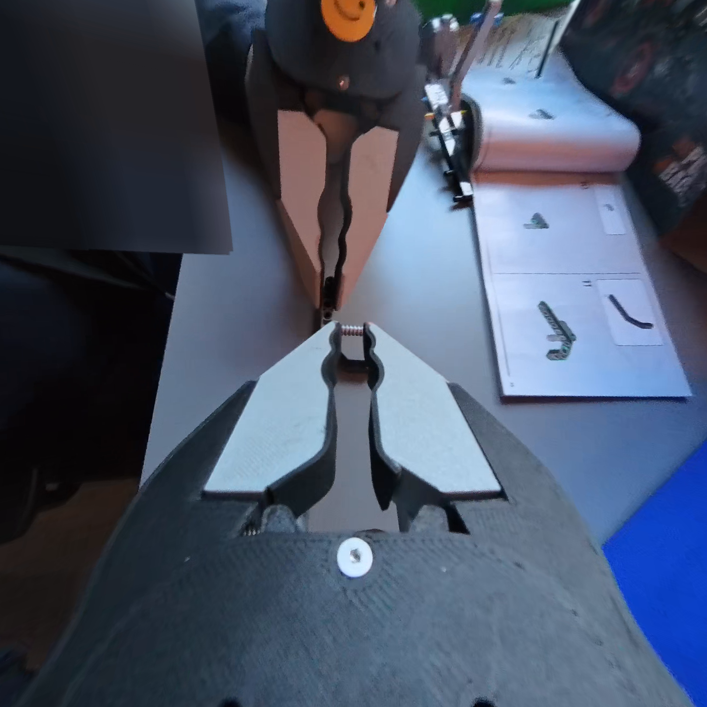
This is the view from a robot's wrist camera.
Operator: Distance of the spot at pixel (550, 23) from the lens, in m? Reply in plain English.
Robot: The distance between the lens and the spot at pixel (550, 23) is 0.329 meters.
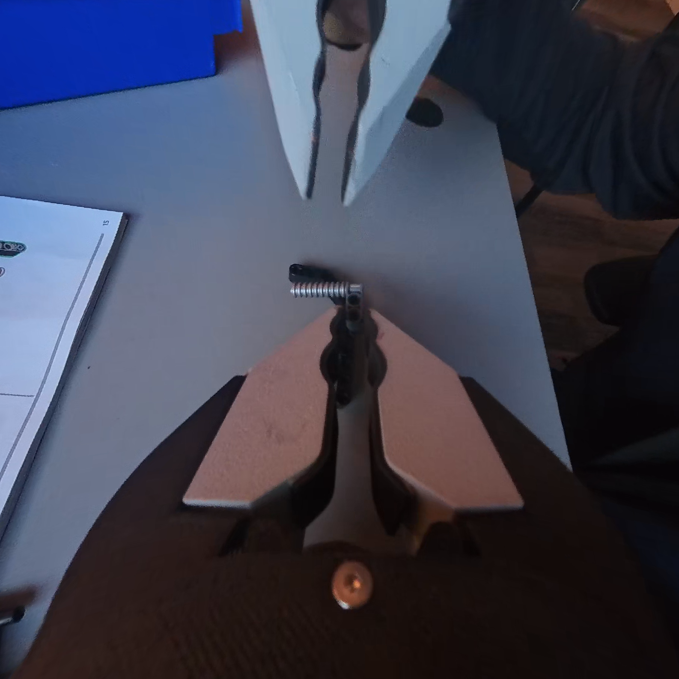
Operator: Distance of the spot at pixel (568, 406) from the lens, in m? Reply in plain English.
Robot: The distance between the lens and the spot at pixel (568, 406) is 0.272 meters.
